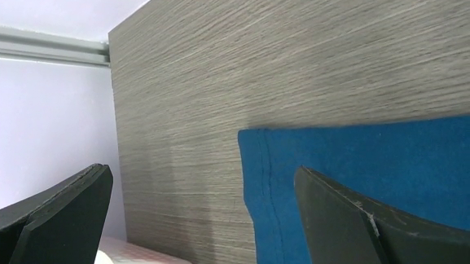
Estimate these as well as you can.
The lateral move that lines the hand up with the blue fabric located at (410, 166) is 11.6 cm right.
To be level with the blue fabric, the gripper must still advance 1.7 cm.
